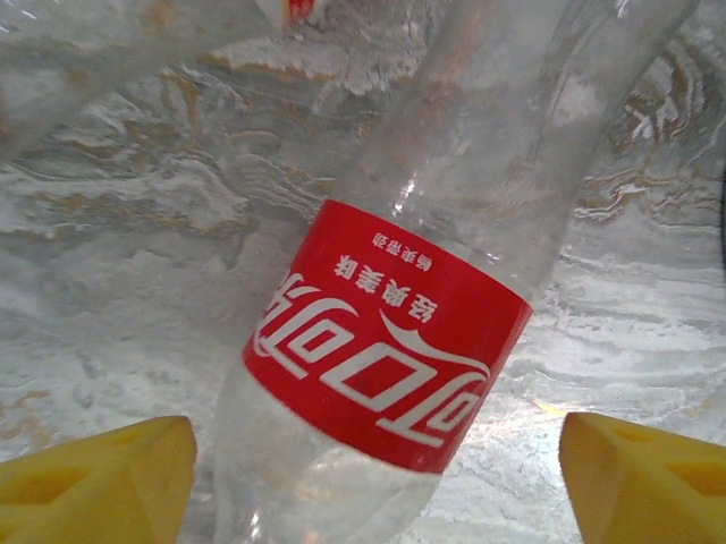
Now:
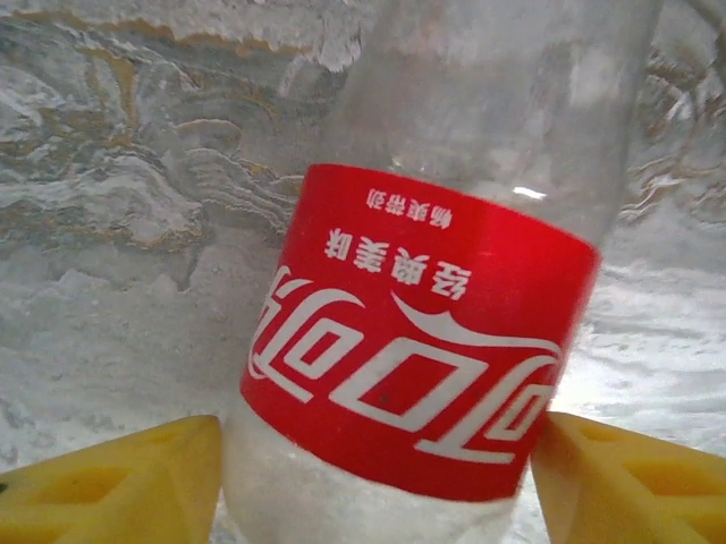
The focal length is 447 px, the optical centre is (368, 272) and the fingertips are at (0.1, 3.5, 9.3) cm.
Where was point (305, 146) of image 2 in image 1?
[333, 154]
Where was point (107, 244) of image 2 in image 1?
[171, 229]
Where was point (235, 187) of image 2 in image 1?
[275, 186]
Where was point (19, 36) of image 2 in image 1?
[111, 64]
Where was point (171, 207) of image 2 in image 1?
[224, 201]
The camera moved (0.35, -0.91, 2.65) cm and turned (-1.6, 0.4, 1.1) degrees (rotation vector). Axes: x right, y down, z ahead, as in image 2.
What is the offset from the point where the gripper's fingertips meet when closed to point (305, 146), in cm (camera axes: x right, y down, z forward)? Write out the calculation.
In image 1: (333, 154)
Lens distortion: small
With the camera's turn undone = (333, 154) rotated by (1.6, -0.4, -1.1) degrees = (327, 141)
Shift in x = 327 - 305 = 22 px
Pixels from centre = 327 - 368 = -41 px
Depth = (focal length · move right - pixels from centre · move ahead) / shift = (447 · 0.35 - (-41) · 2.65) / 22 = (156.45 - (-108.65)) / 22 = 265.1 / 22 = 12.1 cm
Right of the camera = (x - centre x) · depth / focal length = (305 - 368) · 12.1 / 447 = -1.7 cm
Down from the camera = (y - centre y) · depth / focal length = (146 - 272) · 12.1 / 447 = -3.4 cm
Offset = (right, down, depth) - fingertips = (-1.7, -3.4, 12.1) - (0.1, 3.5, 9.3) = (-1.8, -6.9, 2.8) cm
If I closed now, would that point be between the fingertips? no
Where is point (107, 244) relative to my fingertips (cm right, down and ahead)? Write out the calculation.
In image 1: (171, 229)
Lens distortion: small
With the camera's turn undone = (171, 229) rotated by (1.6, -0.4, -1.1) degrees = (166, 220)
Shift in x = 166 - 107 = 59 px
Pixels from centre = 166 - 368 = -202 px
Depth = (focal length · move right - pixels from centre · move ahead) / shift = (447 · 0.35 - (-202) · 2.65) / 59 = (156.45 - (-535.3)) / 59 = 691.75 / 59 = 11.7 cm
Right of the camera = (x - centre x) · depth / focal length = (107 - 368) · 11.7 / 447 = -6.8 cm
Down from the camera = (y - centre y) · depth / focal length = (244 - 272) · 11.7 / 447 = -0.7 cm
Offset = (right, down, depth) - fingertips = (-6.8, -0.7, 11.7) - (0.1, 3.5, 9.3) = (-6.9, -4.2, 2.4) cm
If I closed now, would that point be between the fingertips? no
